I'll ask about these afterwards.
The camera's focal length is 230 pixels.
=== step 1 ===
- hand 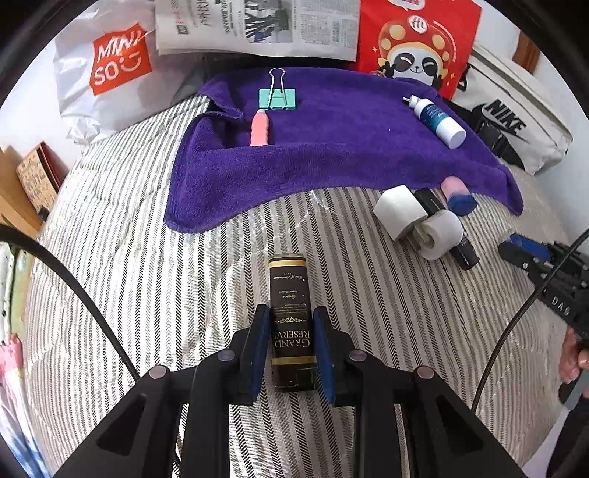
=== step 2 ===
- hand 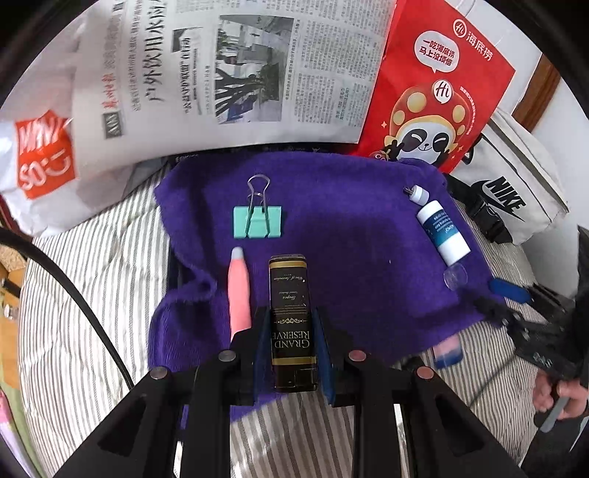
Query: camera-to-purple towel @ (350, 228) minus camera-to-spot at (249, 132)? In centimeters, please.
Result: approximately 4.9 cm
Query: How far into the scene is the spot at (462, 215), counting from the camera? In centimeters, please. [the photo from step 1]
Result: approximately 16.7 cm
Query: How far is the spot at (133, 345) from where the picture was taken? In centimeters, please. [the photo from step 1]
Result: approximately 11.1 cm
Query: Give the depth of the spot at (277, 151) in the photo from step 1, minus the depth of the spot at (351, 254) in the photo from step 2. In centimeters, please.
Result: -7.0 cm
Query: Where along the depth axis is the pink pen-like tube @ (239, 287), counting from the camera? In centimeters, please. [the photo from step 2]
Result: approximately 16.4 cm
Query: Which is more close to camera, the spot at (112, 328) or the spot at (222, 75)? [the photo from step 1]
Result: the spot at (112, 328)
